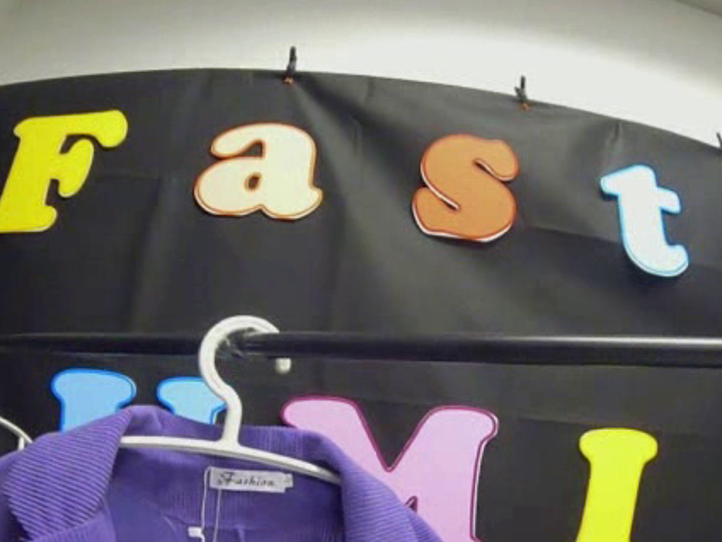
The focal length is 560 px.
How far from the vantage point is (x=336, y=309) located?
0.878 metres

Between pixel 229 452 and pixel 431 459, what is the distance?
502 millimetres

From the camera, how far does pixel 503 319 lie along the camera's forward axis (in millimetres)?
892

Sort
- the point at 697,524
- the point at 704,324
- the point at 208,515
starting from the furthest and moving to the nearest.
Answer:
the point at 704,324
the point at 697,524
the point at 208,515

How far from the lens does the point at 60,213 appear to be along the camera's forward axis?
906 millimetres

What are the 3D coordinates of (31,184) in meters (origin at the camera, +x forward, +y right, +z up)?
(0.925, -0.638, 0.223)

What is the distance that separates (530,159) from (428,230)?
312mm

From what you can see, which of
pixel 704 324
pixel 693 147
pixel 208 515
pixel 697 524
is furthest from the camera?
pixel 693 147

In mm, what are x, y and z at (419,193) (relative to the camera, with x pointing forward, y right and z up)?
(1003, 108, 166)

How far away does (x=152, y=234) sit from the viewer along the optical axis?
906mm

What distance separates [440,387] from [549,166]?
1.936 feet

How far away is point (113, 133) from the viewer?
1000 millimetres

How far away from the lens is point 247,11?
5.142 ft

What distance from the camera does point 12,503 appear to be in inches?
9.25

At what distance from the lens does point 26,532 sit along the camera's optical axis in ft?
0.749

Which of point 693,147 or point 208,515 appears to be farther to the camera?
point 693,147

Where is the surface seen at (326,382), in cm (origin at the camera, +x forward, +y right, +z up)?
(79.1, -5.2, -18.7)

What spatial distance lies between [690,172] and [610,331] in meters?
0.581

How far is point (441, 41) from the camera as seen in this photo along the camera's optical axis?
4.943ft

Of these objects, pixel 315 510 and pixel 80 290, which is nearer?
pixel 315 510

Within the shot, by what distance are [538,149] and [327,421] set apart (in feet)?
2.516

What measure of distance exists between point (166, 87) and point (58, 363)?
69.4 centimetres
